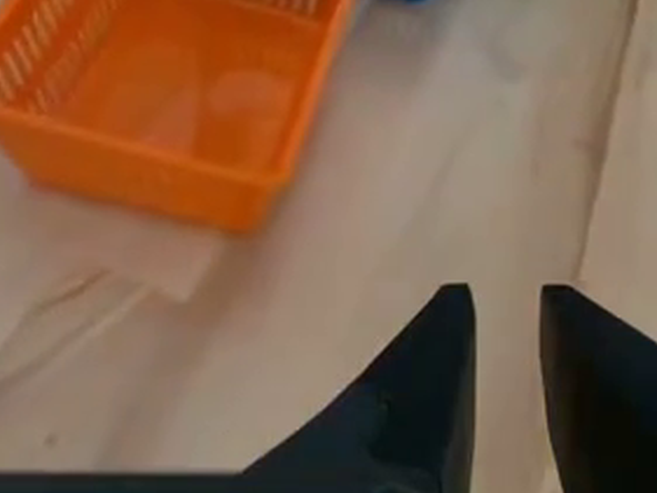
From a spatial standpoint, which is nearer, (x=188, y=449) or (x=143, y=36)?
(x=188, y=449)

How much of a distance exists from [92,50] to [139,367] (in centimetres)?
14.4

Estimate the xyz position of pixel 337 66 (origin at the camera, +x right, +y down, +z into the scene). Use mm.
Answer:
(5, -86, 361)

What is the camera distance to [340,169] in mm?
330

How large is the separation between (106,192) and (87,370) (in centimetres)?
6.6

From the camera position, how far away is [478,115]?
0.358 metres

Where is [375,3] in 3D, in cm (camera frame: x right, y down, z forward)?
(2.4, -12.7, 38.9)

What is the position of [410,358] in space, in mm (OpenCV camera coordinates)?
(9, 12, 81)

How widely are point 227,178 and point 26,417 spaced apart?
0.324 feet

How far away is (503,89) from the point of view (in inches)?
14.54

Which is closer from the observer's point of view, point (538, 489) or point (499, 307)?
point (538, 489)

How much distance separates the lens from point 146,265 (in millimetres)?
296

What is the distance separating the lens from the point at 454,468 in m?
0.066

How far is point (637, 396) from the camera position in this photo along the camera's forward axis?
69 mm

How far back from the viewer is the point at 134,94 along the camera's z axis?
0.334 metres

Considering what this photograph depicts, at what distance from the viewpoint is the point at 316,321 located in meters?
0.293

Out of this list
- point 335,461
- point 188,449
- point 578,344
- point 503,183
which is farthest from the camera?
point 503,183

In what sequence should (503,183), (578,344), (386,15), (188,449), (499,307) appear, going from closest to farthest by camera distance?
(578,344)
(188,449)
(499,307)
(503,183)
(386,15)

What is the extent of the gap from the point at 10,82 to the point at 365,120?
0.143 metres

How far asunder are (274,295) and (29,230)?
0.092 m

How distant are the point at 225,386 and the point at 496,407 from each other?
9.8cm

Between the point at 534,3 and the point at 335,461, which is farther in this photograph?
the point at 534,3

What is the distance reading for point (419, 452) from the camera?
62 millimetres
